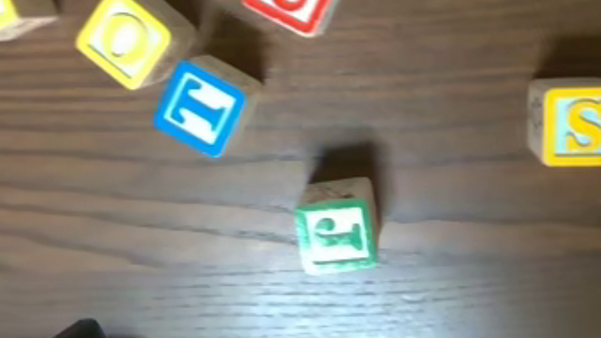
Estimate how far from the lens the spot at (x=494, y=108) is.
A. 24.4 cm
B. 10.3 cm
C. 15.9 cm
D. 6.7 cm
A
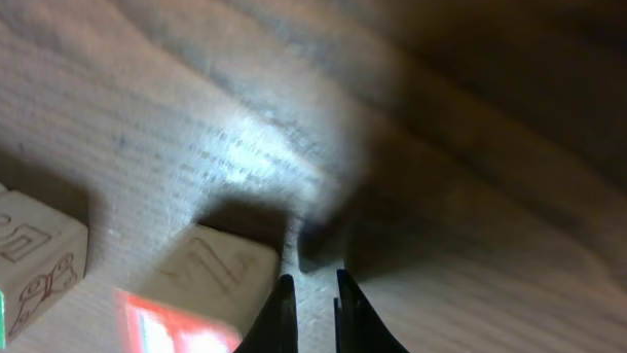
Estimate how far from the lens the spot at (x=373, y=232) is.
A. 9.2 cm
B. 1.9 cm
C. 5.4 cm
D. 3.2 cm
A
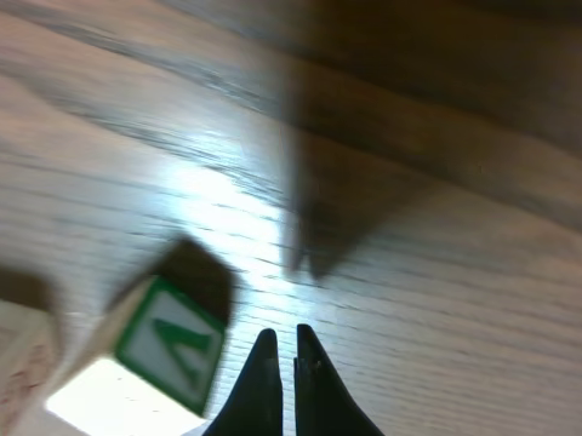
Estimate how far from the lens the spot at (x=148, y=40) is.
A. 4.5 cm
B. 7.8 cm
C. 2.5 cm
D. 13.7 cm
B
